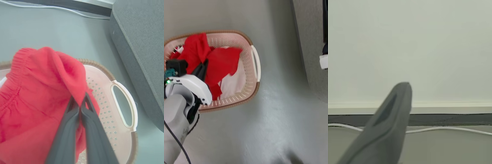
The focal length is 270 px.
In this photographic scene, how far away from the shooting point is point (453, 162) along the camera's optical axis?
61.5 cm

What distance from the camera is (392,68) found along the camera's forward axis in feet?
2.10

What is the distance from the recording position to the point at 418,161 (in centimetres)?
63.9

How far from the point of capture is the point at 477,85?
2.030ft

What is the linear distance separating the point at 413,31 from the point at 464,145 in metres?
0.30

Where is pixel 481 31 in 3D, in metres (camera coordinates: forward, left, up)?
(0.529, -0.144, 0.102)

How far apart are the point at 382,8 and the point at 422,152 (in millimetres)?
342

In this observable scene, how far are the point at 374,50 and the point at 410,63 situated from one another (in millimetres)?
82

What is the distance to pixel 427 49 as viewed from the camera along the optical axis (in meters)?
0.58

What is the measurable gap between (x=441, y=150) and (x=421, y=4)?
1.129 feet

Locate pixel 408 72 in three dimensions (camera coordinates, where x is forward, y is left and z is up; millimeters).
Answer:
(635, 4, 22)

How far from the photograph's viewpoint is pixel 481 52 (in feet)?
1.83

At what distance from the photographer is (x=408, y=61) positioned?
24.27 inches

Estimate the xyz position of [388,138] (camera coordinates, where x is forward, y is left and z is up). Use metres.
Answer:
(0.086, 0.006, -0.017)

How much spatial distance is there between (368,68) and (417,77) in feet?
0.38

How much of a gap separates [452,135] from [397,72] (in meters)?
0.21

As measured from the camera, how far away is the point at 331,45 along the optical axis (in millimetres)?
634

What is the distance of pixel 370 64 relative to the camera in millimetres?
643
